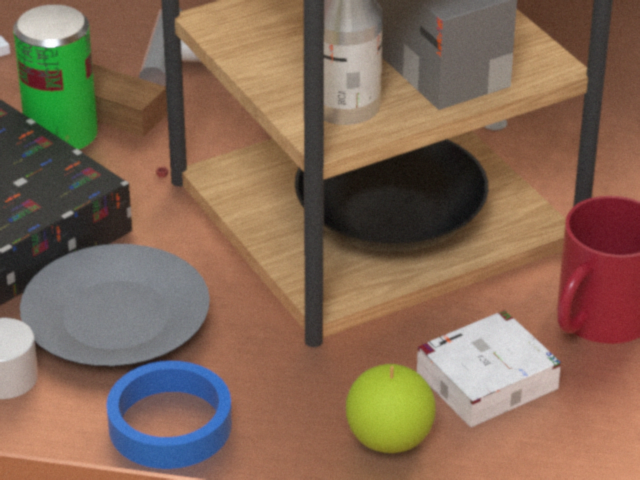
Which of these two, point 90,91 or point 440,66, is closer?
point 440,66

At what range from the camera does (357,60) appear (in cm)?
152.6

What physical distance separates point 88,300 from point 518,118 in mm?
458

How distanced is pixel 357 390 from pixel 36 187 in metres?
0.36

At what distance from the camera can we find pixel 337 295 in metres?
1.65

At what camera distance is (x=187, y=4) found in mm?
2027

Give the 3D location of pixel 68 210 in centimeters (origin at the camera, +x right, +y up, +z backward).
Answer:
(-20.8, 2.4, -167.4)

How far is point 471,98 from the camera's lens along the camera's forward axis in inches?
62.49

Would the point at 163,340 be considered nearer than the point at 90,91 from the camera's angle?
Yes

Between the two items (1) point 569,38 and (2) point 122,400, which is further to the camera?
(1) point 569,38

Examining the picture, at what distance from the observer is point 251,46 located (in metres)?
1.65

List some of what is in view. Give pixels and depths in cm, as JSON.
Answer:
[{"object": "can", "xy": [57, 72], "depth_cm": 176.6}]

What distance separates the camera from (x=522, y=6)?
6.645 ft

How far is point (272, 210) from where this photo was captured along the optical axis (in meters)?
1.74

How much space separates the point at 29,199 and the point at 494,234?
1.281 feet

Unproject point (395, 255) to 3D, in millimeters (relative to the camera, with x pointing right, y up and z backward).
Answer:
(63, -13, -1689)

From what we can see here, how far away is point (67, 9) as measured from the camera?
5.869 ft

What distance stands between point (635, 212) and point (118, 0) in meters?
0.65
